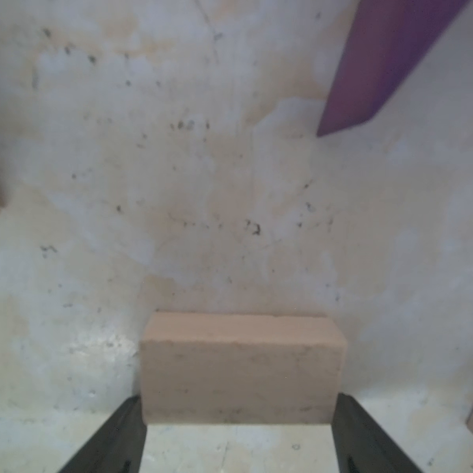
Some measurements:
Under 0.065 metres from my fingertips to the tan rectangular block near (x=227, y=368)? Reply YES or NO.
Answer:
YES.
